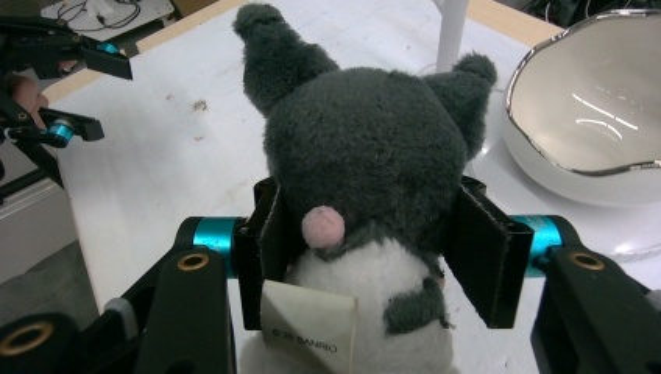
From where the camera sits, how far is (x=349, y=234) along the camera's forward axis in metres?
0.082

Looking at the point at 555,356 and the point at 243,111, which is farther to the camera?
the point at 243,111

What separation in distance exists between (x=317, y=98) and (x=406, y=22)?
0.412 metres

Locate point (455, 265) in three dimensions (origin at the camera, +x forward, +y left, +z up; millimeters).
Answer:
(92, -34, -22)

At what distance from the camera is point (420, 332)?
7.7 cm

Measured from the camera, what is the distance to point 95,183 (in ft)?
1.194

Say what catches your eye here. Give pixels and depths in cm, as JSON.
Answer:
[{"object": "plush toy", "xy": [367, 147], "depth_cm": 8.0}]

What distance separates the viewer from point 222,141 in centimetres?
36.8

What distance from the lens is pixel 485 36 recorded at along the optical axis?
1.291 ft

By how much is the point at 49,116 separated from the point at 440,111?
0.309 meters

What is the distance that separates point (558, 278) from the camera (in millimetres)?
63

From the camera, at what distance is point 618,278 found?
61 mm

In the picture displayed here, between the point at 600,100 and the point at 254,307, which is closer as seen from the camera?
the point at 254,307

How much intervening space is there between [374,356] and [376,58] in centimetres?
38.5

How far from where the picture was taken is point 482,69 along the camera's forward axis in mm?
97

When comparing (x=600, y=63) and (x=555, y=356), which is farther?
(x=600, y=63)

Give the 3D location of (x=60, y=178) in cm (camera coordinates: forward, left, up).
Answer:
(43.7, 35.1, 1.1)

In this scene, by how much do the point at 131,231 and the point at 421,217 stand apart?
0.318 metres
